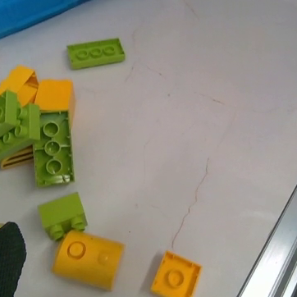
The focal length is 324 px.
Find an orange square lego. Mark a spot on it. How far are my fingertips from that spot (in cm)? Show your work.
Where the fingertips would meet: pixel (178, 239), depth: about 9.4 cm
Orange square lego: pixel (175, 279), depth: about 24.9 cm
Forward = object depth - fingertip depth = 24.9 - 9.4 = 15.5 cm
Right of the fingertips: about 0.0 cm
Down from the fingertips: about 8.9 cm
Distance = sqrt(forward^2 + right^2 + down^2) = sqrt(15.5^2 + 0.0^2 + 8.9^2) = 17.9 cm
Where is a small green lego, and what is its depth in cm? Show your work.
Position in the image: (62, 214)
Opposite edges: (43, 225), (83, 210)
Apparent span = sqrt((83 - 43)^2 + (225 - 210)^2) = 43 px
Physical span: about 3.1 cm
Depth = focal length * physical span / apparent span = 324 * 3.1 / 43 = 23.4 cm
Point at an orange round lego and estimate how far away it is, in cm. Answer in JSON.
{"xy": [87, 259], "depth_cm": 23.2}
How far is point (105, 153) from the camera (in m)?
0.316
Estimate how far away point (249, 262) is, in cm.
27.2
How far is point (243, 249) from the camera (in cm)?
27.9
